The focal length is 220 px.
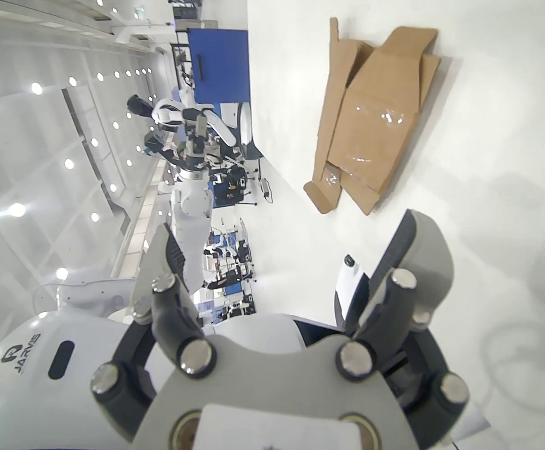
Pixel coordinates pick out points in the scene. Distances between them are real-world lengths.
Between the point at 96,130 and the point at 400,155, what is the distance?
22.355 ft

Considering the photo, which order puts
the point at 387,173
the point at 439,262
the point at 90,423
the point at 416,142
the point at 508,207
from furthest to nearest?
the point at 90,423
the point at 387,173
the point at 416,142
the point at 508,207
the point at 439,262

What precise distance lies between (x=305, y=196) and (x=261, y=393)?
0.367 meters

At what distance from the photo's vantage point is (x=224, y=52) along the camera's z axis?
1220 mm

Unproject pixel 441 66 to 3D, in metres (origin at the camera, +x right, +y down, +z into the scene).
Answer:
(0.127, -0.119, 0.147)

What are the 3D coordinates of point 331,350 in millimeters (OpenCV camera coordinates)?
(17, 35, 63)

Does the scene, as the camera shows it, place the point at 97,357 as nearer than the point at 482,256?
No

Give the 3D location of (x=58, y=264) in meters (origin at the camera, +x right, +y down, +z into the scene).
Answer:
(-3.863, 0.727, 3.725)

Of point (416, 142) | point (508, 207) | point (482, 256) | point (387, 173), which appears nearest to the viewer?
point (508, 207)

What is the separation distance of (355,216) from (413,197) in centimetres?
8.5

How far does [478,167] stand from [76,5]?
7.352 metres

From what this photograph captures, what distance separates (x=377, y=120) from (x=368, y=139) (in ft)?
0.060

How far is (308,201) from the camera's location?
39.1cm

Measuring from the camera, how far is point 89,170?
15.313 feet

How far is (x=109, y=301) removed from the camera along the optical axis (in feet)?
1.818

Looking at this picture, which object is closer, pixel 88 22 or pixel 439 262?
pixel 439 262

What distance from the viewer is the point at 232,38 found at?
1.191 metres

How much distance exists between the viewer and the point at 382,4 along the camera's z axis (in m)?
0.179

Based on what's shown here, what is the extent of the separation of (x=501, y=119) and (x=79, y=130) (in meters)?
6.583

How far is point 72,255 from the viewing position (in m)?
4.035

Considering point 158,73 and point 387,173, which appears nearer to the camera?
point 387,173

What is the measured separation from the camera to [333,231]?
33.3 cm

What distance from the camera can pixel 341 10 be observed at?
22.9 cm
